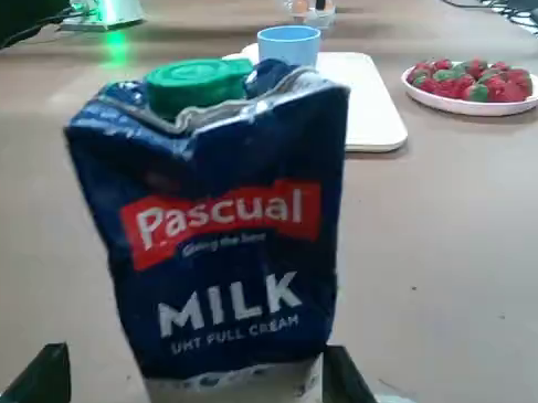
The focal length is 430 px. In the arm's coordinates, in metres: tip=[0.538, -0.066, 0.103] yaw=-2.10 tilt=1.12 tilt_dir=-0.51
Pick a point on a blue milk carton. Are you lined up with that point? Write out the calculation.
Blue milk carton: at (223, 254)
Where the gripper would land, going straight down: (200, 349)
Gap right in the picture ~ 0.011 m
Gap up in the picture ~ -0.013 m, ignoring height (the point only appears above the landing spot because of the viewpoint)
Picture right, in the arm's axes = (cos(yaw), sin(yaw)) = (cos(-2.10), sin(-2.10)) = (-0.505, -0.863)
Picture up, in the arm's axes = (-sin(yaw), cos(yaw)) = (0.863, -0.505)
Move = gap right * picture right + gap up * picture up = 0.011 * (-0.505, -0.863) + (-0.013) * (0.863, -0.505) = (-0.017, -0.003) m
Target = tip + move = (0.538, -0.066) + (-0.017, -0.003) = (0.521, -0.069) m
Distance to move = sqrt((-0.017)**2 + (-0.003)**2) = 0.017 m
Lined up (within 0.02 m)? 0.017 < 0.02, so yes
